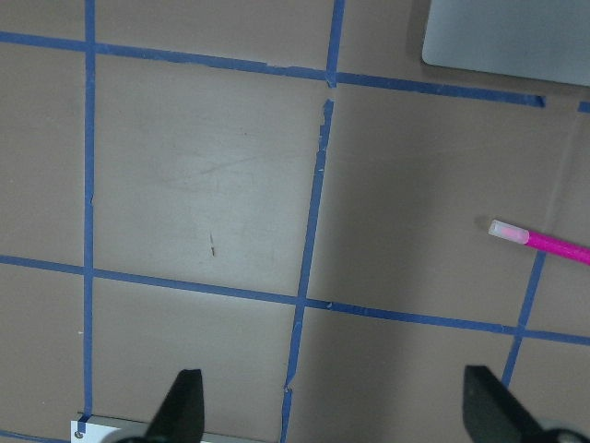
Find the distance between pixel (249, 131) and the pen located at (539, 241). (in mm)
312 millimeters

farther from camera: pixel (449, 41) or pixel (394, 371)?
pixel (394, 371)

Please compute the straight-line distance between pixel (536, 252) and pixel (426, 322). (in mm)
135 millimeters

